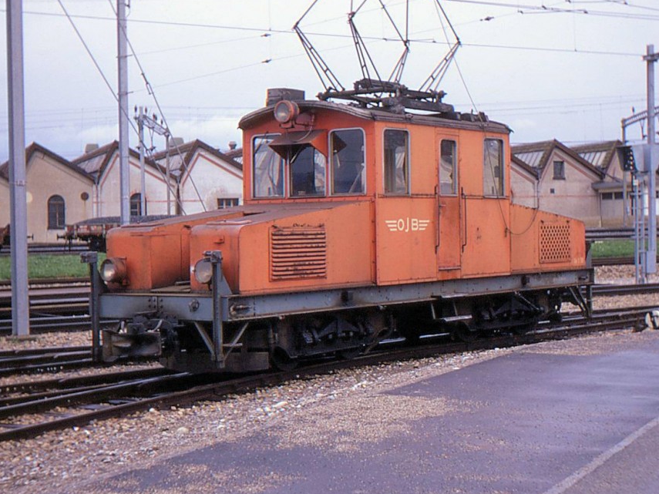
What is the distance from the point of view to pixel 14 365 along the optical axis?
462 inches

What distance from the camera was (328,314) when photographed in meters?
10.7

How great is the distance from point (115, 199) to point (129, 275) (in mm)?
44204

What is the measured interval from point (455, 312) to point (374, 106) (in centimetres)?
307

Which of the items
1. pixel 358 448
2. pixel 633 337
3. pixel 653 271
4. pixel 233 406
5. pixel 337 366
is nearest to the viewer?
pixel 358 448

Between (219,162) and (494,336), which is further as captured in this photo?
(219,162)

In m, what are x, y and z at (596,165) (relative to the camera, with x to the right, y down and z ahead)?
(20.84, -6.38, 68.74)

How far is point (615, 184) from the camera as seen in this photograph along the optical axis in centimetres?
6129

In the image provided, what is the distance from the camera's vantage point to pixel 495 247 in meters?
12.4

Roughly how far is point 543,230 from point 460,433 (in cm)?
677

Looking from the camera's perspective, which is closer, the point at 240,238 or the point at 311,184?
the point at 240,238

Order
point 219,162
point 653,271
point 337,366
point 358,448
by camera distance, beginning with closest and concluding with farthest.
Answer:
point 358,448 < point 337,366 < point 653,271 < point 219,162

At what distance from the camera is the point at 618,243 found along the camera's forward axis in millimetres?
38615

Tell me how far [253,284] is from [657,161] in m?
18.0

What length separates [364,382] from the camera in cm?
982

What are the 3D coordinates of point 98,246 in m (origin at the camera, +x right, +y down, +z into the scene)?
(-10.32, -0.04, 40.40)

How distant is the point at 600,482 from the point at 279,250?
15.3ft

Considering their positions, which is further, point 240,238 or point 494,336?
point 494,336

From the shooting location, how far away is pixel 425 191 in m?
11.2

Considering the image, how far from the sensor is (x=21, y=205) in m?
14.6

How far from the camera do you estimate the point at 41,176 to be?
5219 cm

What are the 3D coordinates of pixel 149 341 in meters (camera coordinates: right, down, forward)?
(-1.87, 0.98, 9.39)

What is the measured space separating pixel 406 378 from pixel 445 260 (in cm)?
225
